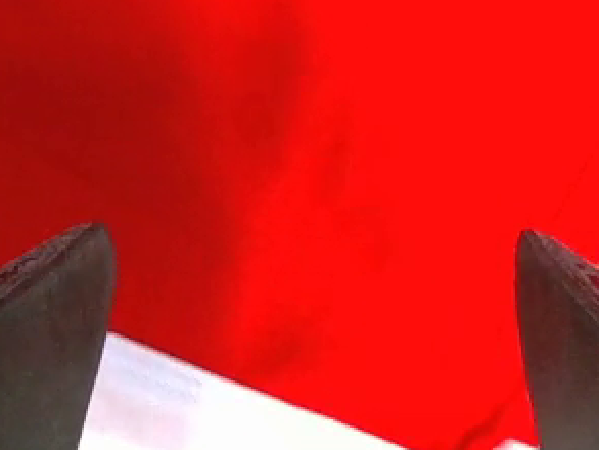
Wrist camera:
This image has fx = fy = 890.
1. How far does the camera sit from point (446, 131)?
~207 mm
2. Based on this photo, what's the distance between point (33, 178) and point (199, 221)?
~34 mm
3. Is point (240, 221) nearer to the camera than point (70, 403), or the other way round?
point (70, 403)
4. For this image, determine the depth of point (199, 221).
~184 mm
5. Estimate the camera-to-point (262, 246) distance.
~191 mm
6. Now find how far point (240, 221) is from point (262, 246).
~8 mm
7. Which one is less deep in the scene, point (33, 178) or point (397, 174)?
point (33, 178)
